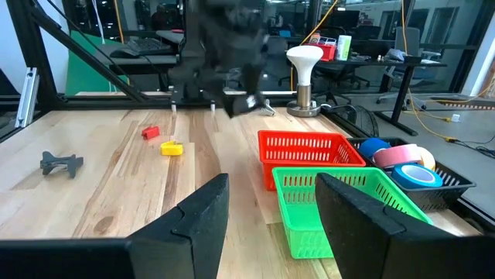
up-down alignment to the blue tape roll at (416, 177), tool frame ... down: 114 millimetres
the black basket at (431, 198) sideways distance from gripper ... right: 232 millimetres
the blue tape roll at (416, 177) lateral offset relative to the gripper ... right: 217 millimetres
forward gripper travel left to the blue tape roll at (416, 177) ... 209 millimetres
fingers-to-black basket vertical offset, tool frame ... down: 136 millimetres
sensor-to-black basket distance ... 335 millimetres
